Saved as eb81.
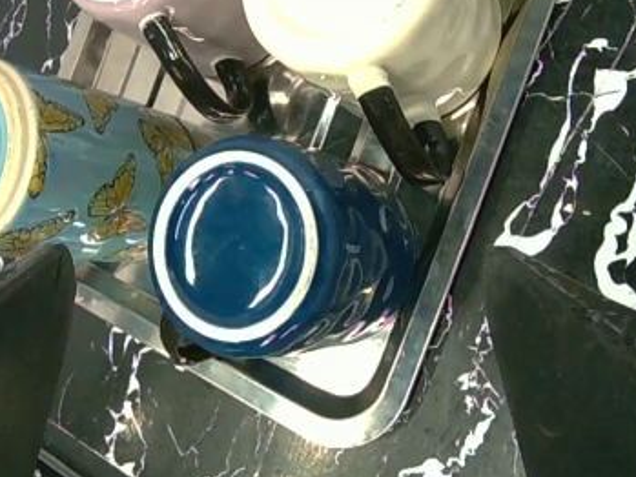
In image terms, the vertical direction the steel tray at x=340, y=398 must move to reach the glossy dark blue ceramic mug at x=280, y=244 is up.
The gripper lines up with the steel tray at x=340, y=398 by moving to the right.
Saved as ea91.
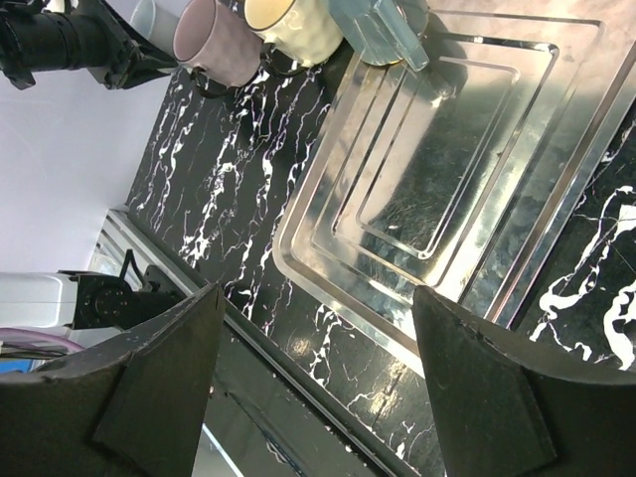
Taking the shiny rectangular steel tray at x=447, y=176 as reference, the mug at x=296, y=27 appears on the left side in the photo.
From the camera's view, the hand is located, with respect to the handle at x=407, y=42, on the left.
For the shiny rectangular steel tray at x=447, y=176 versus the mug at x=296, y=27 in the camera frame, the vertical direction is down.
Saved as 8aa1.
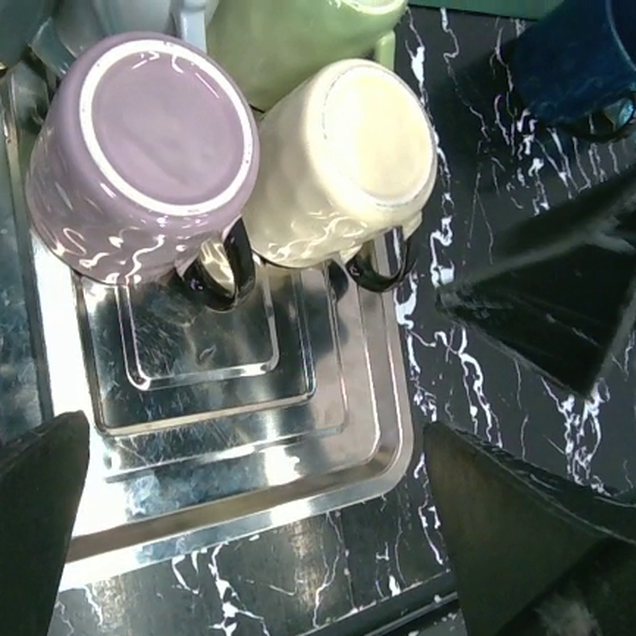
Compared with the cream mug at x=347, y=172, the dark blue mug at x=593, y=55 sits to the right in the photo.
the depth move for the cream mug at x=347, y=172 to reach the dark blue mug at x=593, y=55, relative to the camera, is farther
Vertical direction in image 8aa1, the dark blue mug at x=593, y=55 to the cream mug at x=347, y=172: down.
